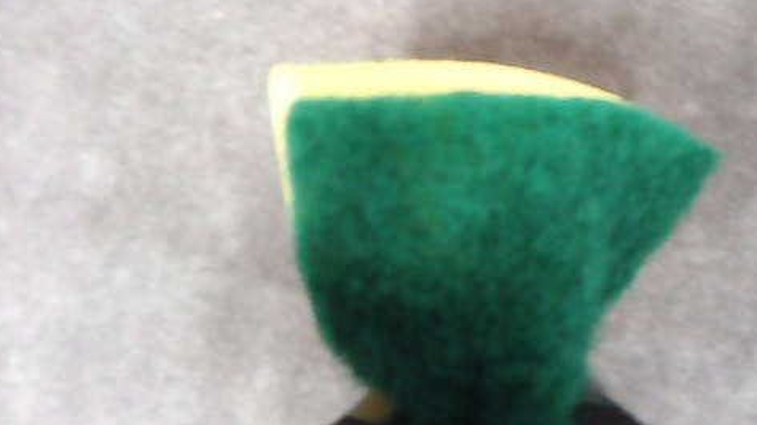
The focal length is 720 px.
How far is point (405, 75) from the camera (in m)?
0.107
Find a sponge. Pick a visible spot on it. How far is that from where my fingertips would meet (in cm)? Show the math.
Where the fingertips would meet: pixel (485, 349), depth ~ 13.4 cm
Sponge: pixel (482, 245), depth ~ 9.5 cm
Ahead = object depth - fingertip depth = 9.5 - 13.4 = -3.9 cm
Right of the fingertips ~ 0.0 cm
Down from the fingertips ~ -2.1 cm
Total distance = sqrt(ahead**2 + right**2 + down**2) = sqrt((-3.9)**2 + 0.0**2 + (-2.1)**2) = 4.4 cm
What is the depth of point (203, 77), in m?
0.129
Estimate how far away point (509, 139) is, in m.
0.095
